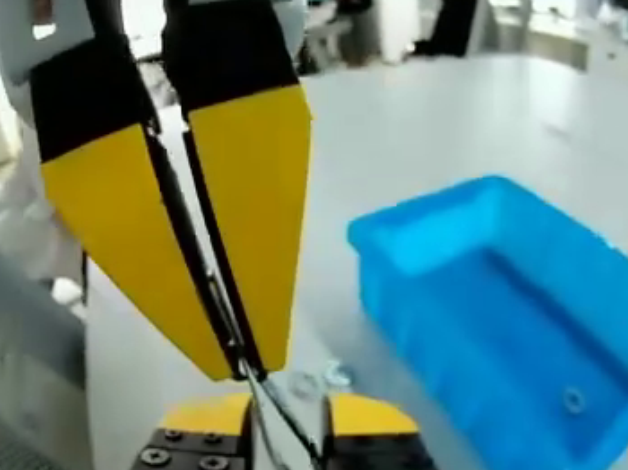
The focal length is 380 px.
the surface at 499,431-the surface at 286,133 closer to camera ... The surface at 286,133
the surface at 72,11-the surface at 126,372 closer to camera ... The surface at 72,11
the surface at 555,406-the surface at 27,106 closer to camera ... The surface at 27,106
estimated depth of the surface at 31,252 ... 70 cm
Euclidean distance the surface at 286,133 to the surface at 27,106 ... 6 cm
